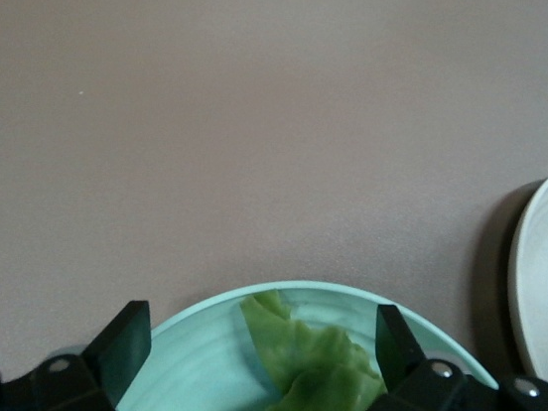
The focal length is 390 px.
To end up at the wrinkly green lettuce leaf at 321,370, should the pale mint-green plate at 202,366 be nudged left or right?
right
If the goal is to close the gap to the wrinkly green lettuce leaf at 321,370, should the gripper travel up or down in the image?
down
